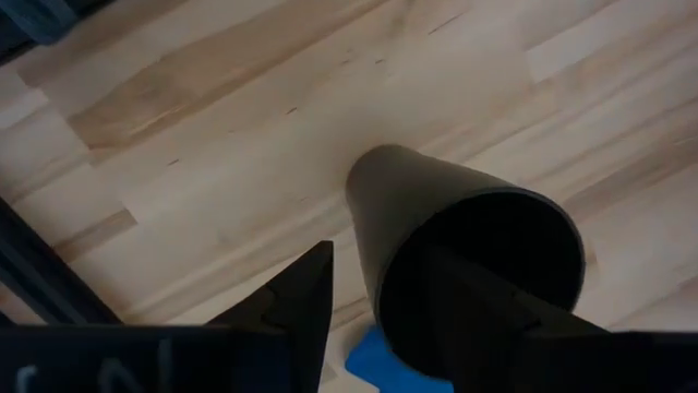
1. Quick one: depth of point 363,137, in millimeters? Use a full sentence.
The camera sees point 363,137 at a depth of 226 millimeters.
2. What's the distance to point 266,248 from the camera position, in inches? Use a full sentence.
The range from the camera to point 266,248 is 9.5 inches.
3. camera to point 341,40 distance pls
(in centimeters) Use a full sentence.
Point 341,40 is at a depth of 20.7 centimeters.
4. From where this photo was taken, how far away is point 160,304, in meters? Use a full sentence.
Point 160,304 lies at roughly 0.243 meters from the camera.
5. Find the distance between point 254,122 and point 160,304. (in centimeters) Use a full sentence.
Measured point to point, point 254,122 and point 160,304 are 14.3 centimeters apart.
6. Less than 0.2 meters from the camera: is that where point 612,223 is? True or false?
false
